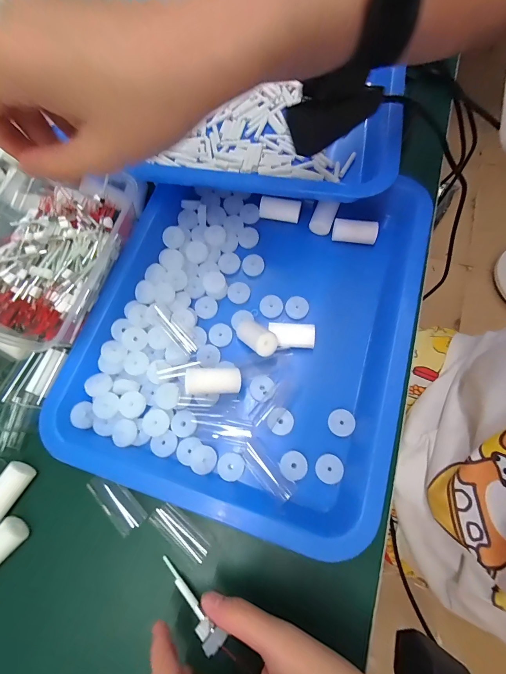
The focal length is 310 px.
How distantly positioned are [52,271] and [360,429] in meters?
0.30

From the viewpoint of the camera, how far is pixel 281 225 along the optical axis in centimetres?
31.7

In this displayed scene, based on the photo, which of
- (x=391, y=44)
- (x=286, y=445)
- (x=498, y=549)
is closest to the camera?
(x=391, y=44)

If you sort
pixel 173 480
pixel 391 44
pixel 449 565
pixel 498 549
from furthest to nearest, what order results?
pixel 449 565, pixel 498 549, pixel 173 480, pixel 391 44

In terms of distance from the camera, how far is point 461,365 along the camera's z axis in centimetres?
39.8

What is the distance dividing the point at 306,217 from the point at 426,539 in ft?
1.27

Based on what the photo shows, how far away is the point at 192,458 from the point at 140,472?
0.04 m

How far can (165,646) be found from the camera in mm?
180

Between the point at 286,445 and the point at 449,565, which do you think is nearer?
the point at 286,445

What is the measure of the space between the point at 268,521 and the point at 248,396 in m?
0.09

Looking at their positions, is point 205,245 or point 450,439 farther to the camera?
point 450,439

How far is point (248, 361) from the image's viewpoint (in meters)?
0.27

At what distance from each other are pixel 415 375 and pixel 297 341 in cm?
23.6

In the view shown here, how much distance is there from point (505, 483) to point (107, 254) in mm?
416

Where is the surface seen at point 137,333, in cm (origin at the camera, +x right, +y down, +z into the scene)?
(-10.2, -0.3, 27.2)

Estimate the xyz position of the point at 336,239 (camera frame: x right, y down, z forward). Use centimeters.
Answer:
(8.3, -9.7, 30.3)

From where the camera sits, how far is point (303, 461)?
0.792 ft

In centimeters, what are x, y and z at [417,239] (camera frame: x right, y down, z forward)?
(15.2, -9.0, 28.2)

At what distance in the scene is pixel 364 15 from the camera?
0.15 meters

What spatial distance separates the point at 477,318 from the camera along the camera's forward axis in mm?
1121

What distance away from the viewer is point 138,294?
28.4 centimetres

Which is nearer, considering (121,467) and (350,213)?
(121,467)

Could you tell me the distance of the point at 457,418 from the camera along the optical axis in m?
0.36
